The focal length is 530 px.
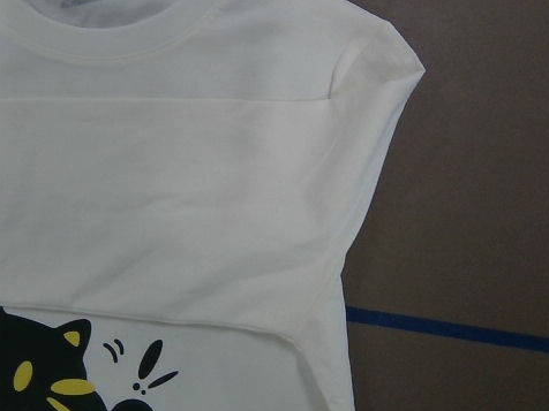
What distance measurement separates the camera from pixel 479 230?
0.374m

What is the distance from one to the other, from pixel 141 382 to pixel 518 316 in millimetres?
256

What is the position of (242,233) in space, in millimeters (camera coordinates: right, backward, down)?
(-22, -360, 19)

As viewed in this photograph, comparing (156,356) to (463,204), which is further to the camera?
(463,204)

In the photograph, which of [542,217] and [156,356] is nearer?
[156,356]

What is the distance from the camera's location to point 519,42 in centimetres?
38.4

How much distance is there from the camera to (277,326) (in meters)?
0.352

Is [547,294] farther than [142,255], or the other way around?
[547,294]

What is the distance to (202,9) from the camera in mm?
367

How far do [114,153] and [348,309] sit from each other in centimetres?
19.0

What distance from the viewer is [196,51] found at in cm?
36.6

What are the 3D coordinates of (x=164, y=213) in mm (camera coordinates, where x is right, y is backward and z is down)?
(-74, -355, 5)

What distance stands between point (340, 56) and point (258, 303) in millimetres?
179

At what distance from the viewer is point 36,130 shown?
1.160ft

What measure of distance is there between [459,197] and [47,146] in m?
0.283

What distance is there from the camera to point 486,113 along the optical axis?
379mm

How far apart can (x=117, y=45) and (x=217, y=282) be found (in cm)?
17.8

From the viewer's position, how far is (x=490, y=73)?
381 mm

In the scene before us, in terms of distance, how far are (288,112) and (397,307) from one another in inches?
5.98

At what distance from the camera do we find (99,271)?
34.8cm

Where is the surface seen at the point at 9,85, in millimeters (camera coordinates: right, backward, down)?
(-182, -354, -82)
